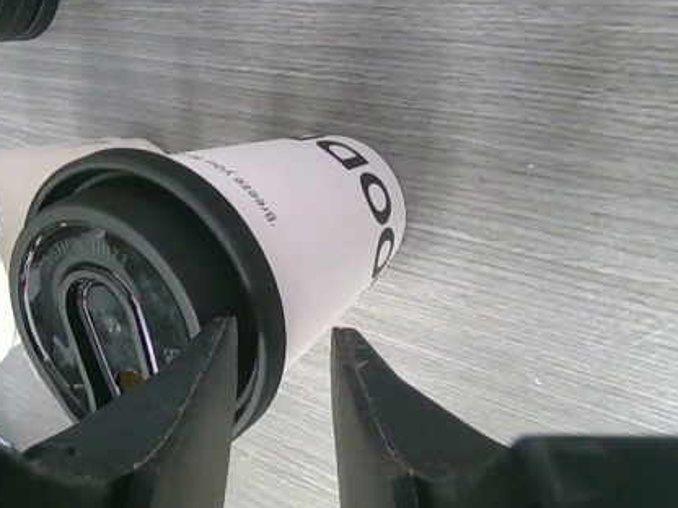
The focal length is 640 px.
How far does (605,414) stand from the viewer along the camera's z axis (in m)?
0.235

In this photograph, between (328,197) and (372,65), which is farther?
(372,65)

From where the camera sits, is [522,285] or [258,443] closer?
[522,285]

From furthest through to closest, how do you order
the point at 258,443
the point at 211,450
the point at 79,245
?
1. the point at 258,443
2. the point at 79,245
3. the point at 211,450

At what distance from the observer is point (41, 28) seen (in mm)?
322

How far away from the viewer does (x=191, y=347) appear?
121mm

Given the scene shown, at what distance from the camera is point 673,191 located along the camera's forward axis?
20.1 centimetres

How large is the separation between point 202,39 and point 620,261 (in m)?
0.188

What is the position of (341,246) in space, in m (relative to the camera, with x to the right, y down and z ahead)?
(0.000, -0.002, 0.194)

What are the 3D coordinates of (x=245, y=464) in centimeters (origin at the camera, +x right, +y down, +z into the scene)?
(-5.3, 11.9, 35.3)

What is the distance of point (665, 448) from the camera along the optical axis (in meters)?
0.035

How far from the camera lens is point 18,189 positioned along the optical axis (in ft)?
0.771

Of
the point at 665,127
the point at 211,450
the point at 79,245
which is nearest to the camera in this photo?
the point at 211,450

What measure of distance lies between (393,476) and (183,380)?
5.0 centimetres

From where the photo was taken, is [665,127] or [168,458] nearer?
[168,458]

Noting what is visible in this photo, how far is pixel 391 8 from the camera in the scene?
0.749ft

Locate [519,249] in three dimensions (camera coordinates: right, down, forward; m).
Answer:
(0.064, -0.001, 0.232)

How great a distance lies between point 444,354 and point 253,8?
15.9 cm

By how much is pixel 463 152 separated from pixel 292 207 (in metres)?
0.080

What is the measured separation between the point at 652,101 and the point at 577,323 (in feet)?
0.255

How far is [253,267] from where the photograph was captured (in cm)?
15.2

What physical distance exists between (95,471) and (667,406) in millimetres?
211

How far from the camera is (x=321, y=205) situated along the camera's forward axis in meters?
0.193
